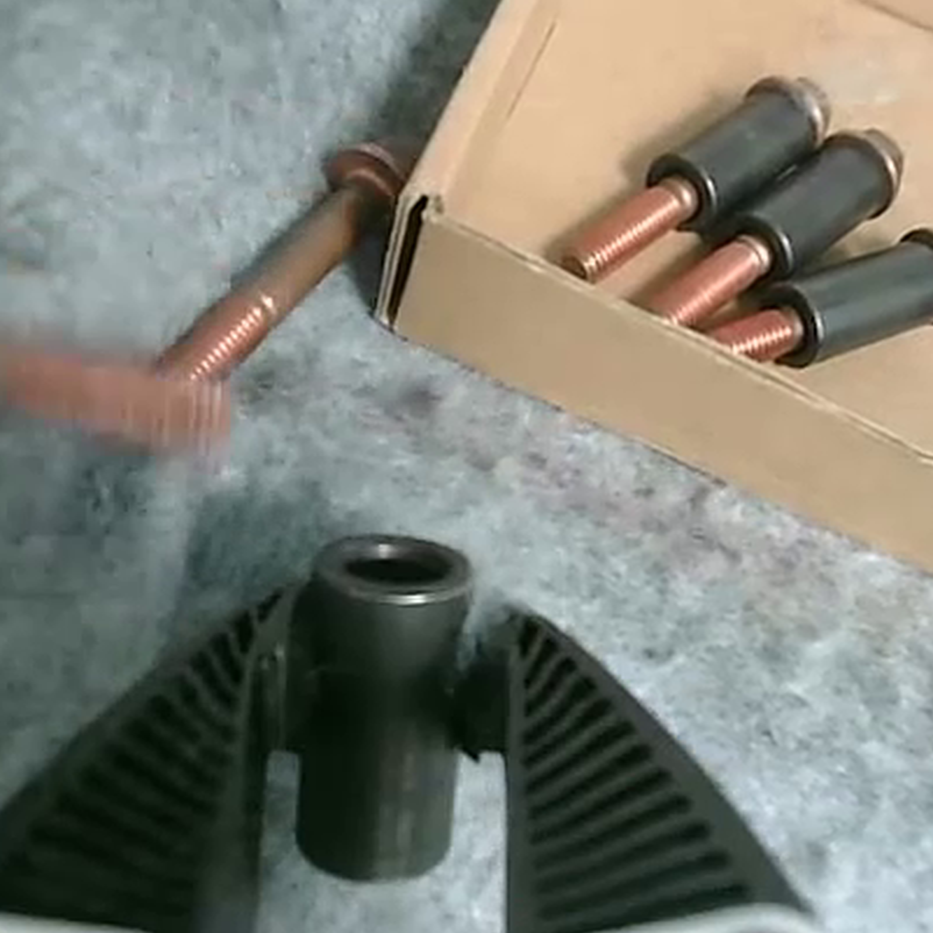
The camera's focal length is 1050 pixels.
the dark sleeve at (375,724) - width ... 1.9 cm
longest extent of the dark sleeve at (375,724) ... 3.8 cm
the cardboard box at (720,408) depth ... 18.4 cm
